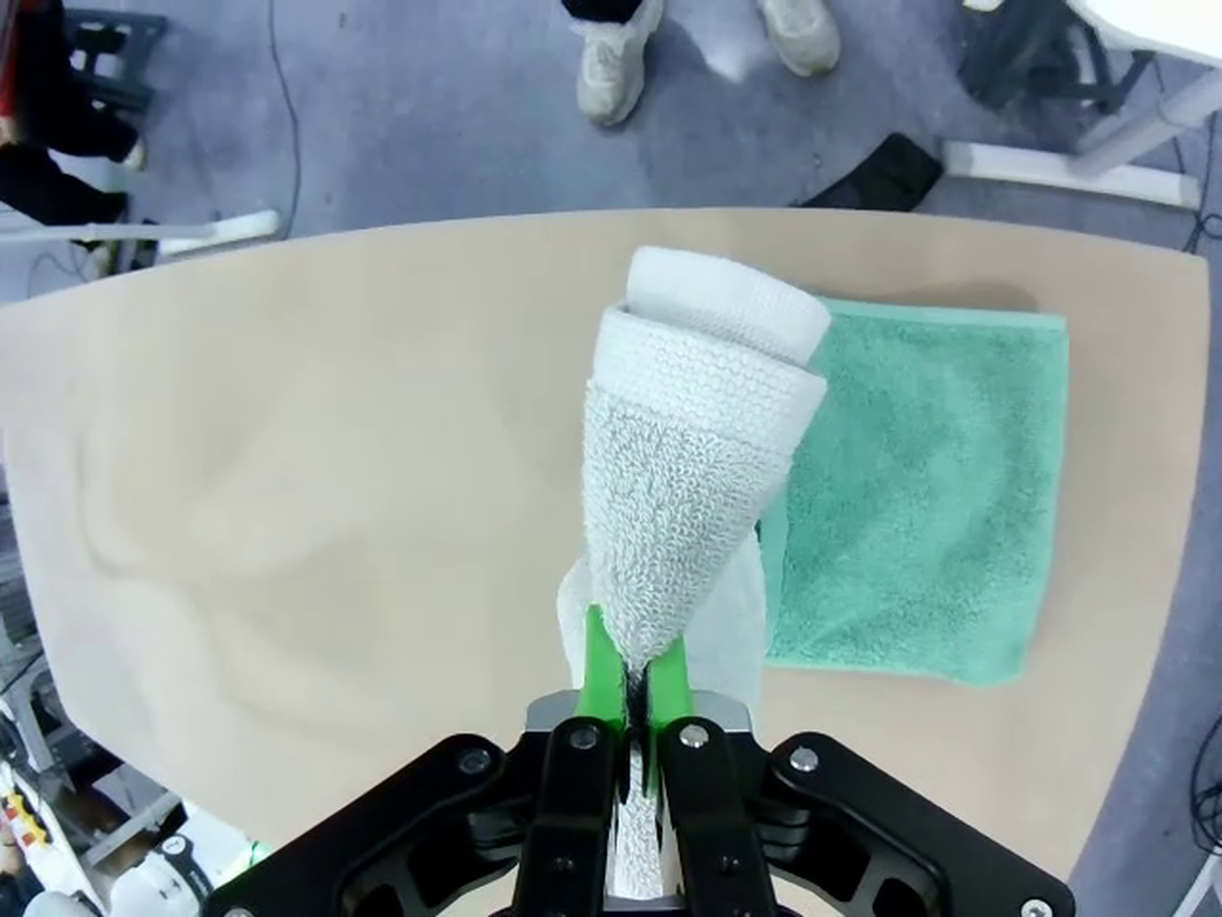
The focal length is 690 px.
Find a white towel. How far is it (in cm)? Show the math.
Pixel: (701, 396)
Endpoints: (652, 659), (731, 262)
Span in the image = sqrt((731 - 652)^2 + (659 - 262)^2) = 405 px
Actual span ≈ 7.7 cm
Distance from the camera = focal length * actual span / span in the image = 690 * 7.7 / 405 = 13.1 cm
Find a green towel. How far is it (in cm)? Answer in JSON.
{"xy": [905, 543], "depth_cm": 31.7}
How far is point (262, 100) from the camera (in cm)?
145.3
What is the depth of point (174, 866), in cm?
71.6
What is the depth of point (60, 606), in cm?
67.6
